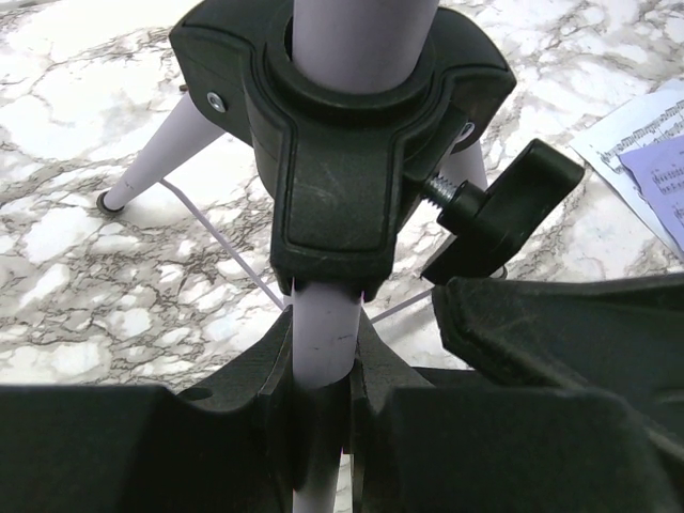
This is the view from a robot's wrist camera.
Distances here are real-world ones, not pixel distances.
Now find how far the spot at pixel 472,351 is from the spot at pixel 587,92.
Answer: Around 20.9 inches
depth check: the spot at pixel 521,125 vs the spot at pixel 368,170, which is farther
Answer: The spot at pixel 521,125
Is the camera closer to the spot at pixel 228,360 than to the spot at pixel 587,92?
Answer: Yes
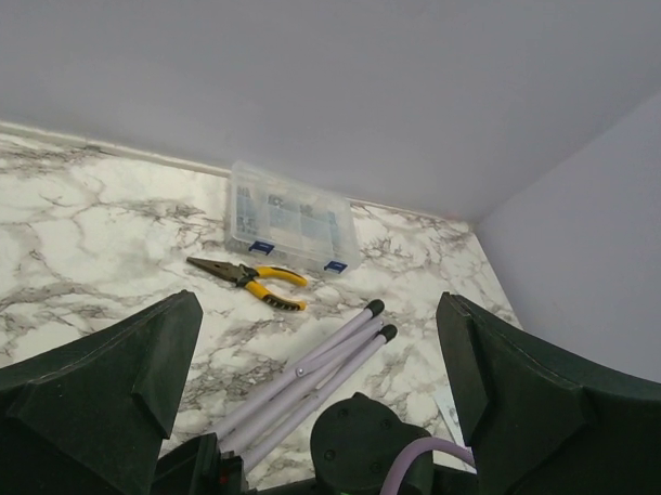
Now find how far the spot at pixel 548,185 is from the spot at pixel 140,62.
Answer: Around 32.2 inches
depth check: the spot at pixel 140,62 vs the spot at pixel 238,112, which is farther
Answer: The spot at pixel 238,112
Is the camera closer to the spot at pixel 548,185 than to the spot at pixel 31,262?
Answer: No
